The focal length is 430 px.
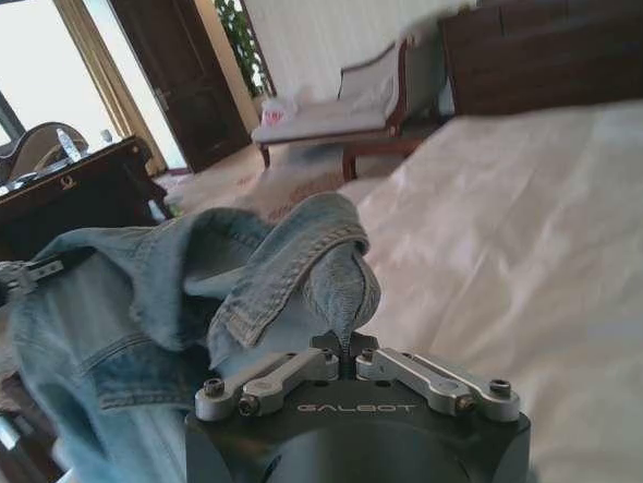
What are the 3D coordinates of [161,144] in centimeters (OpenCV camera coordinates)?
(-191.0, -116.3, 509.4)

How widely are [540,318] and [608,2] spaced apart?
2.51 m

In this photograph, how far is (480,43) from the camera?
110.35 inches

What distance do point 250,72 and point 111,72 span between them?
6.268ft

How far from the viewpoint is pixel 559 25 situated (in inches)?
98.57

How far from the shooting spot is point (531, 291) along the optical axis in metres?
0.72

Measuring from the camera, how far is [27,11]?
4366 mm

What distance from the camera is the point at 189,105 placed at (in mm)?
4926

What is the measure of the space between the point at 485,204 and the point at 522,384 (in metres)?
0.53

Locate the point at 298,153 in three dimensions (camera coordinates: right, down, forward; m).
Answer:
(-0.243, -0.916, 4.433)

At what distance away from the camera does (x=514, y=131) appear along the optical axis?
136.1cm

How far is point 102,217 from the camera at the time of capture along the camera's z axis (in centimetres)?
325.2

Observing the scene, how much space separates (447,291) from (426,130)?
10.077ft

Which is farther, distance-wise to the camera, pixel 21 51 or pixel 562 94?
pixel 21 51

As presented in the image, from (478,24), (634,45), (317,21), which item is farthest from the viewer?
(317,21)

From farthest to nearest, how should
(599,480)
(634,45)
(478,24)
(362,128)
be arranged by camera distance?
(362,128), (478,24), (634,45), (599,480)

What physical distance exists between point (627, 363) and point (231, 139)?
5.26 meters

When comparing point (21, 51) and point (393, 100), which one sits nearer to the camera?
point (393, 100)

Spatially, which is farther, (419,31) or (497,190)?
(419,31)

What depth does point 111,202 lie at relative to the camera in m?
3.27

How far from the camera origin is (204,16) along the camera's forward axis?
5005mm

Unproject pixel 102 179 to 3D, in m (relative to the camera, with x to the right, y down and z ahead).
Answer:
(-1.602, -0.456, 3.111)

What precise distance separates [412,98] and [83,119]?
3.77 meters
